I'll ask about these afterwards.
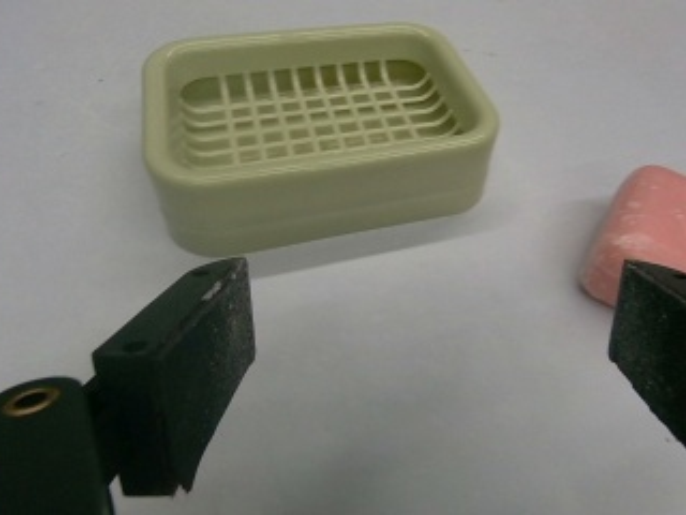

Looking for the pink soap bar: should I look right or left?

right

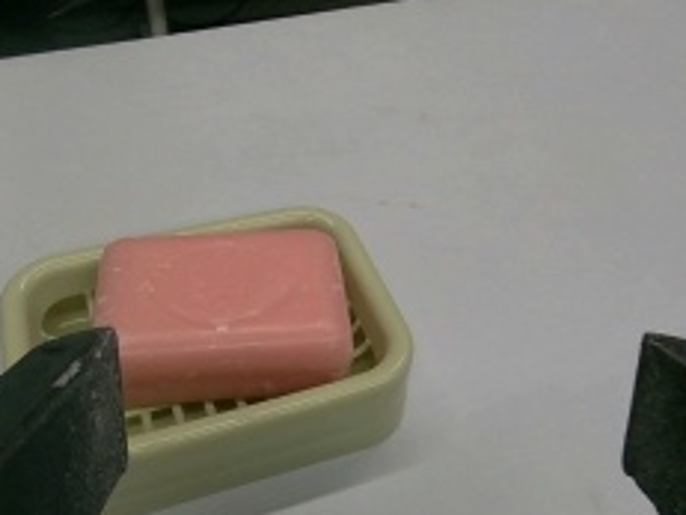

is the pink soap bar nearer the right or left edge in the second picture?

left

